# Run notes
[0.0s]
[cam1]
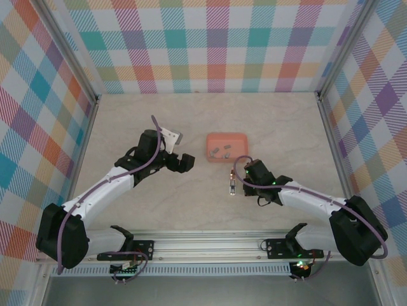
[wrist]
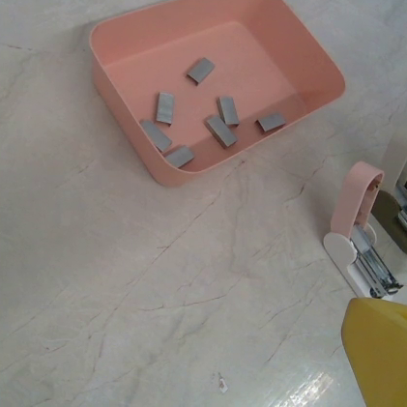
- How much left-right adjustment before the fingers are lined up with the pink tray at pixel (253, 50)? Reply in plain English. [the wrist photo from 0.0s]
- My estimate is 9.6 centimetres right.
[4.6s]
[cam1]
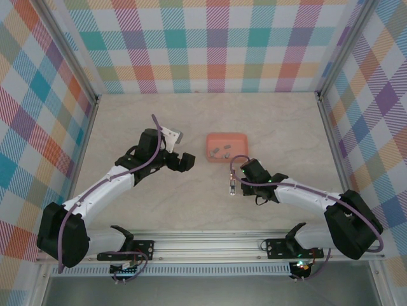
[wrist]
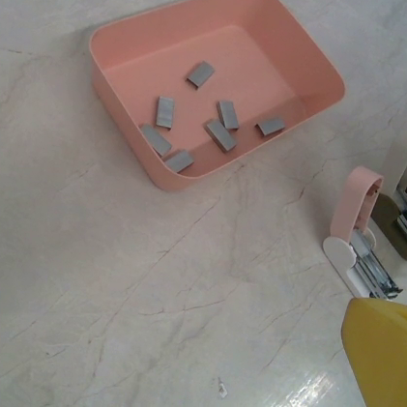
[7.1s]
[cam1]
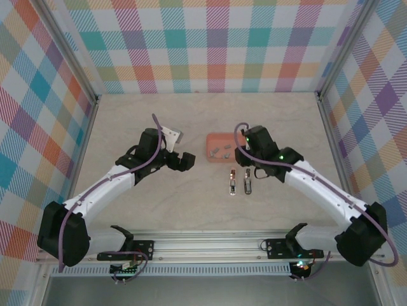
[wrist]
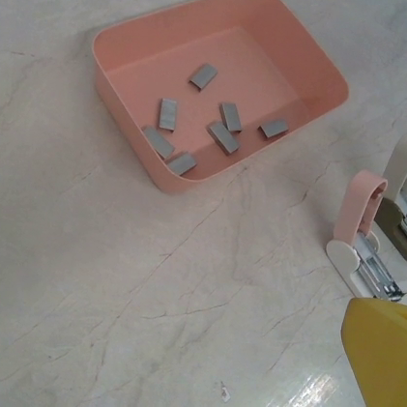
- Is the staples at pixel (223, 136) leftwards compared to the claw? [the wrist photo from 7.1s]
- no
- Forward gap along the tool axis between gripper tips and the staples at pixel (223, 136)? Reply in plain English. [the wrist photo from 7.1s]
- About 21.6 centimetres along the axis.
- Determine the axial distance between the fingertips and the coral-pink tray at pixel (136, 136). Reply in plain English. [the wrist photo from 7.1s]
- 17.5 centimetres more.
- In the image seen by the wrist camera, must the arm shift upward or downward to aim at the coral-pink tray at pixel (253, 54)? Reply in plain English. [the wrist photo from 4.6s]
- Shift up.
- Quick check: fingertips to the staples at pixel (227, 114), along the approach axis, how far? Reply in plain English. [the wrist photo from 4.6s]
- Approx. 23.4 centimetres.
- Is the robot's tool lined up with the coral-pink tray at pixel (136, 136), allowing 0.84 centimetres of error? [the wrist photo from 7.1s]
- no
